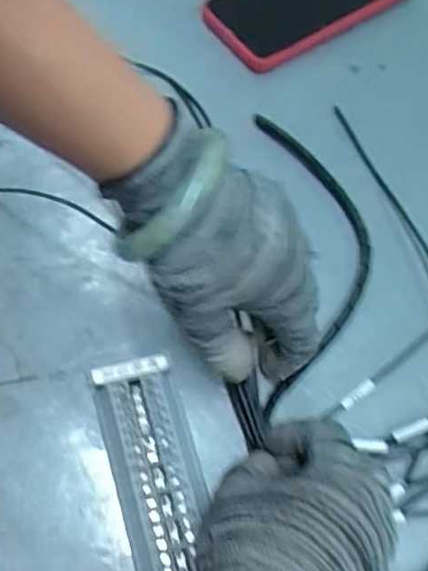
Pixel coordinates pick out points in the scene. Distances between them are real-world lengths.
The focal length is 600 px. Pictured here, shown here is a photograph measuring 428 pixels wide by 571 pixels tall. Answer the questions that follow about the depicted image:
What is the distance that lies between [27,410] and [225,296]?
14.0 centimetres

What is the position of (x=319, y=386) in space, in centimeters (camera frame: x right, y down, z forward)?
(6.2, 6.0, 35.8)

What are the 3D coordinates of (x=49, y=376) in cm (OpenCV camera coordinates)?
(-9.7, 5.4, 34.6)

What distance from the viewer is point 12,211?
0.400 meters

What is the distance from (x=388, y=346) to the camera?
1.173 ft

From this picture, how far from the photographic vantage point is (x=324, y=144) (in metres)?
0.464

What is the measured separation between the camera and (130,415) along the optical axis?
29.2 cm

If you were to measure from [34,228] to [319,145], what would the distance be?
0.215 metres

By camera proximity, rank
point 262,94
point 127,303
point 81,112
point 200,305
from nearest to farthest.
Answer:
point 81,112 < point 200,305 < point 127,303 < point 262,94

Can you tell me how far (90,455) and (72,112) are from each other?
0.181 m

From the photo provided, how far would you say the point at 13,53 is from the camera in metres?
0.241

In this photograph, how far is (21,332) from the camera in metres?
0.358

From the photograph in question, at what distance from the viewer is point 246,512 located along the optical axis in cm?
24.5

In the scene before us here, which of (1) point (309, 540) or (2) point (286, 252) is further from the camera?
(2) point (286, 252)

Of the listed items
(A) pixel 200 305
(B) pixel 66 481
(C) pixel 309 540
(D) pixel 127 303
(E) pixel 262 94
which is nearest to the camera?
(C) pixel 309 540

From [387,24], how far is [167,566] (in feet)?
1.518

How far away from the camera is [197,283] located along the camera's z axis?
0.916 ft

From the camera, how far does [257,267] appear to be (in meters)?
0.281

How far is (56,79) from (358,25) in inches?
13.98

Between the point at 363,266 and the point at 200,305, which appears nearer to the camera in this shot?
the point at 200,305

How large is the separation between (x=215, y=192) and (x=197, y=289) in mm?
44

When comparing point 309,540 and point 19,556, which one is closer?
point 309,540

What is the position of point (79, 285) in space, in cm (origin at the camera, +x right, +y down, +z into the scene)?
(-8.6, 0.0, 37.9)
